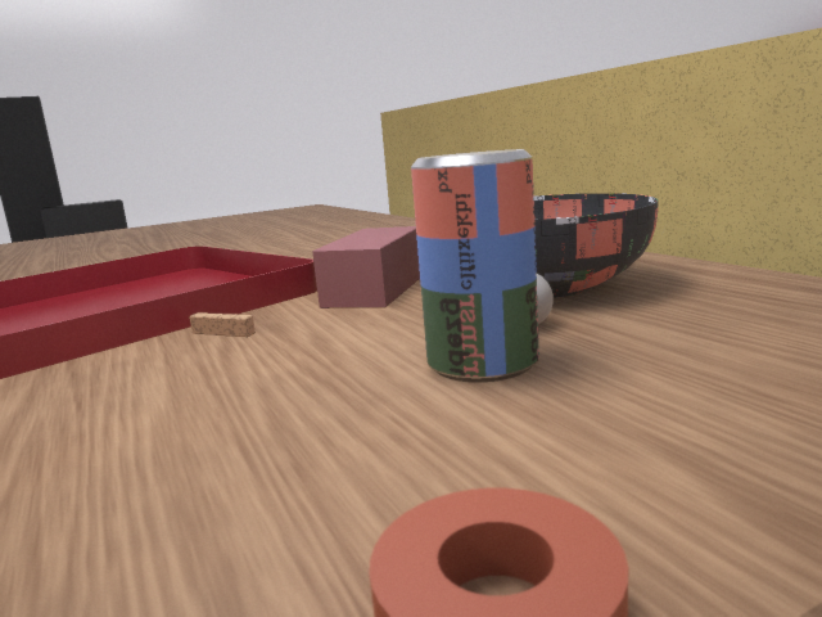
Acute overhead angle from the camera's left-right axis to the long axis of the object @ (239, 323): 24°
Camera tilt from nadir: 75°
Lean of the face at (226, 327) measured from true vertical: 0°
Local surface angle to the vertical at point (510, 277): 0°
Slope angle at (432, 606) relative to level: 0°
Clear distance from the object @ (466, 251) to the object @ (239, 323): 15.9 cm
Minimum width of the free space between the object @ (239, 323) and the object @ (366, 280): 7.4 cm
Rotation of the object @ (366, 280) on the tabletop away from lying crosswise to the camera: 74°
